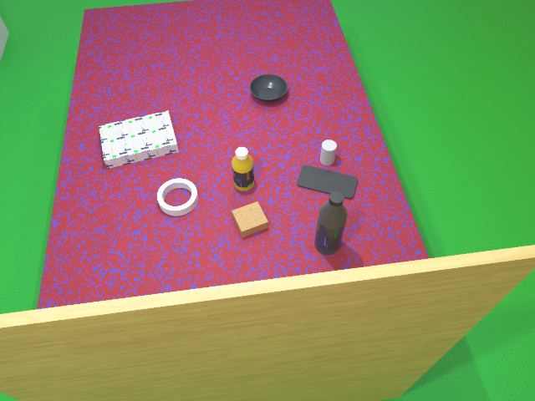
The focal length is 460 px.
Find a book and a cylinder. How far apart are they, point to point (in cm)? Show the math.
Book: at (137, 139), depth: about 126.1 cm
Cylinder: at (328, 152), depth: about 120.3 cm
Gap in the image plane: about 52.1 cm
Depth gap = 126.1 - 120.3 = 5.8 cm
Distance = sqrt(gap in the image plane^2 + depth gap^2) = sqrt(52.1^2 + 5.8^2) = 52.4 cm
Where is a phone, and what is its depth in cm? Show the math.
Position in the image: (327, 181)
Opposite edges: (299, 174), (354, 188)
Apparent size = sqrt((354 - 299)^2 + (188 - 174)^2) = 57 px
Actual size: about 14.9 cm
Depth = focal length * actual size / apparent size = 460 * 14.9 / 57 = 120.2 cm
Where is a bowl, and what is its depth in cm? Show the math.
Position in the image: (268, 88)
Opposite edges: (250, 88), (287, 88)
Apparent size = 287 - 250 = 37 px
Actual size: about 11.3 cm
Depth = focal length * actual size / apparent size = 460 * 11.3 / 37 = 140.5 cm
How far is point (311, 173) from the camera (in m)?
1.222
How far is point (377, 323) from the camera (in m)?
0.829
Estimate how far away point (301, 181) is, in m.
1.206
